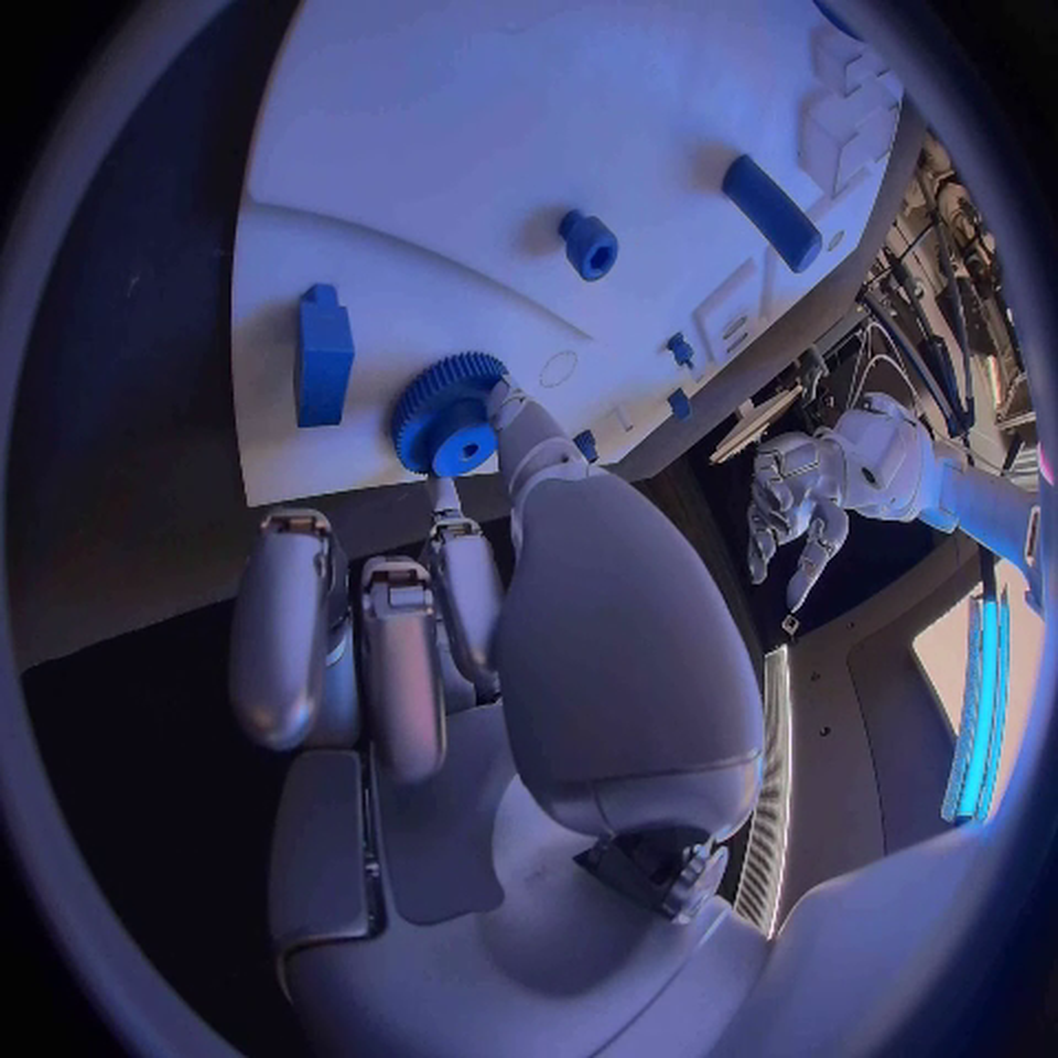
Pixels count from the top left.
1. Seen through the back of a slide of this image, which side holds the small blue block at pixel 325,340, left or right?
Right.
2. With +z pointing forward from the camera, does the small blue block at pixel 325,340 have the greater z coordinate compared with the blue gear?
No.
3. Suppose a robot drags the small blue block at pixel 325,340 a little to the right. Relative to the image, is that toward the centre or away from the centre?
Toward the centre.
